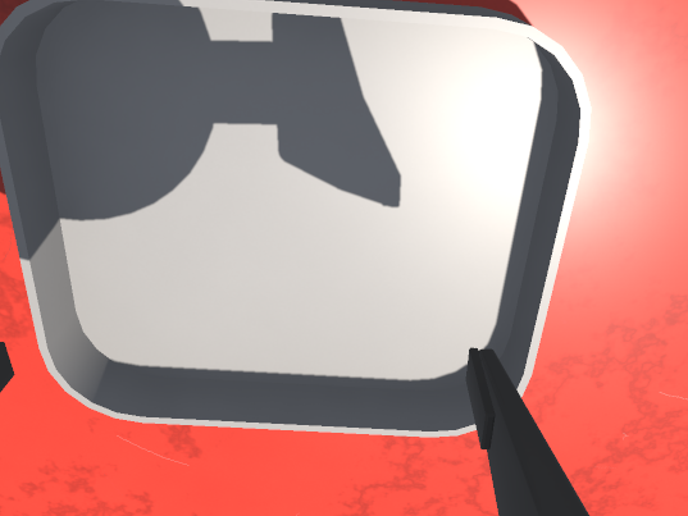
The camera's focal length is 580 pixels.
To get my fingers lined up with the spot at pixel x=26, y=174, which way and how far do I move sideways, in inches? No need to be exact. 2 inches left
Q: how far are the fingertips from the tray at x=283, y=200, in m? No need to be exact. about 0.05 meters
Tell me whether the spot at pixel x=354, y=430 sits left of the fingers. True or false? false
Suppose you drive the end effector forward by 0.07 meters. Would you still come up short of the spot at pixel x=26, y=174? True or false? false
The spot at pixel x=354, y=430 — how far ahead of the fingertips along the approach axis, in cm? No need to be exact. about 3 centimeters
